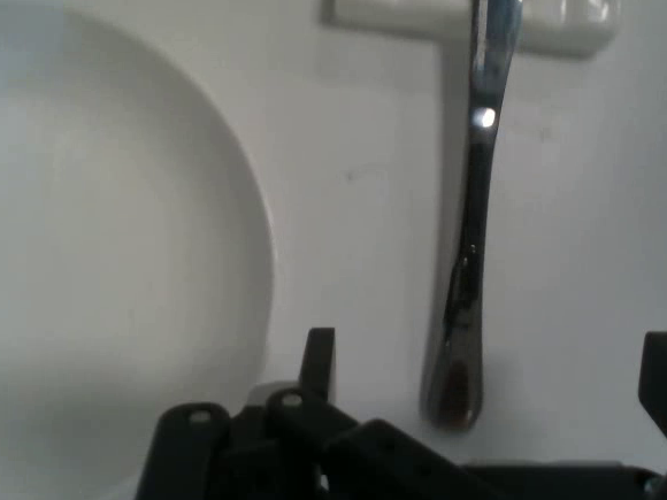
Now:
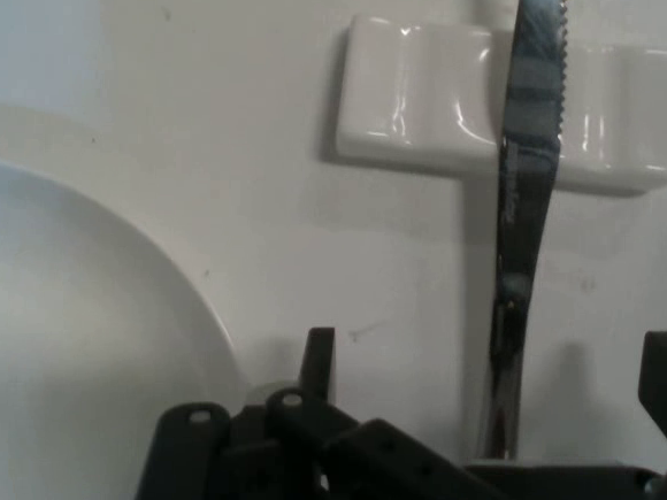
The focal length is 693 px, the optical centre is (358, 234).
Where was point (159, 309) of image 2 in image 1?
[187, 139]
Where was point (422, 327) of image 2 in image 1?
[407, 166]
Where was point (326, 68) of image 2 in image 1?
out of view
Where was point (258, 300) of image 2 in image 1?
[268, 142]
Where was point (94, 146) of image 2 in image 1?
[127, 8]
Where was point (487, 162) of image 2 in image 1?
[461, 22]
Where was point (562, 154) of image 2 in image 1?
[525, 10]
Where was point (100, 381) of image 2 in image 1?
[136, 204]
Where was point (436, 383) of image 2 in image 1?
[418, 213]
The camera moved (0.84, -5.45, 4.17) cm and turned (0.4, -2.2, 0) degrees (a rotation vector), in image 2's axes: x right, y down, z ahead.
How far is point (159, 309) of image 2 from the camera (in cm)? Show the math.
Same point in image 1: (187, 139)
Lens distortion: small
With the camera's turn undone = (187, 139) rotated by (-0.4, 2.2, 0) degrees = (215, 145)
Disparity in y = 145 - 309 = -164 px
Pixels from centre = 145 - 234 = -89 px
Depth = (focal length · move down - pixels from centre · move ahead) / disparity = (693 · (-5.45) - (-89) · 4.17) / (-164) = (-3776.85 - (-371.13)) / (-164) = -3405.72 / (-164) = 20.8 cm
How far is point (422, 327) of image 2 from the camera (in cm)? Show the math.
Same point in image 1: (407, 166)
Lens distortion: small
With the camera's turn undone = (407, 166) rotated by (-0.4, 2.2, 0) degrees = (434, 171)
Disparity in y = 171 - 327 = -156 px
Pixels from centre = 171 - 234 = -63 px
Depth = (focal length · move down - pixels from centre · move ahead) / disparity = (693 · (-5.45) - (-63) · 4.17) / (-156) = (-3776.85 - (-262.71)) / (-156) = -3514.14 / (-156) = 22.5 cm
